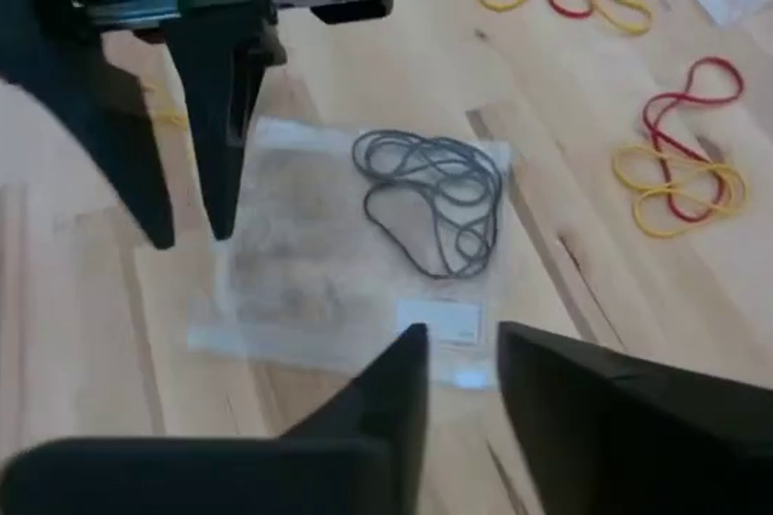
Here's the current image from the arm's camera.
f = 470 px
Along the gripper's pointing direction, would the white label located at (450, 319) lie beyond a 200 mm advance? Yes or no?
No
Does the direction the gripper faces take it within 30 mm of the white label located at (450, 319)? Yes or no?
No
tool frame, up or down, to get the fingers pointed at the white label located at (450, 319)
Down
